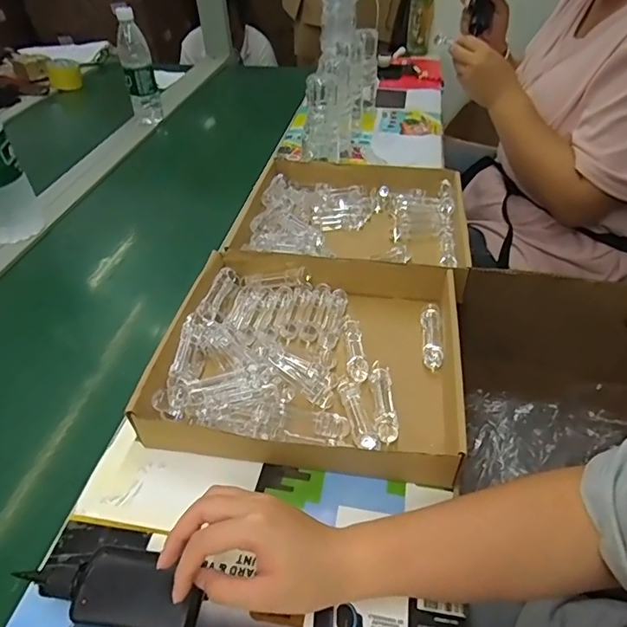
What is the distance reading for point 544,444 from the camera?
0.845 m

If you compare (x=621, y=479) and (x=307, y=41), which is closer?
(x=621, y=479)

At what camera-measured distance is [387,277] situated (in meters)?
0.627

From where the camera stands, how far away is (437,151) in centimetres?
102.8

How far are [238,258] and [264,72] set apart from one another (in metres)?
1.238

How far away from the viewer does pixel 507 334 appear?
934 millimetres

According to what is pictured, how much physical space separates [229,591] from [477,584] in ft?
0.591

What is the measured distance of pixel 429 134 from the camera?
3.522ft

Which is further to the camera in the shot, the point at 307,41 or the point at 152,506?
the point at 307,41

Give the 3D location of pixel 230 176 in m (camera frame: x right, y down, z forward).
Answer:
(-0.227, -0.376, 1.343)

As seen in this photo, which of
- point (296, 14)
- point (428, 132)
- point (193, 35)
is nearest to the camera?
point (428, 132)

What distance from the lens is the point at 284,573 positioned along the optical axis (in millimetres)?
333

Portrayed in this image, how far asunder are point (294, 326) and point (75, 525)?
0.298m

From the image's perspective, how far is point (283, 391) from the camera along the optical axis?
1.570 ft

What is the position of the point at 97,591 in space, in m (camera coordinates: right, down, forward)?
(-0.165, 0.212, 0.375)

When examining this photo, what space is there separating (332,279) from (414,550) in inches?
13.92

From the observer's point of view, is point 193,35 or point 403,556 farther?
point 193,35

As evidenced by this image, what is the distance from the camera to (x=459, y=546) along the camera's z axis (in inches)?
14.49

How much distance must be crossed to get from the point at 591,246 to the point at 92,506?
84.1 cm

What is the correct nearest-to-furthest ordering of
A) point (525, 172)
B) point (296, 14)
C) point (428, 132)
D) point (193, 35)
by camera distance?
point (525, 172), point (428, 132), point (296, 14), point (193, 35)

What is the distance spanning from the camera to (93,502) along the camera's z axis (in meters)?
0.439

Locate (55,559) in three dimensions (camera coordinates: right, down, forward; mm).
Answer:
(-213, 203, 406)

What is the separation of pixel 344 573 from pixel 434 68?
139.9 cm
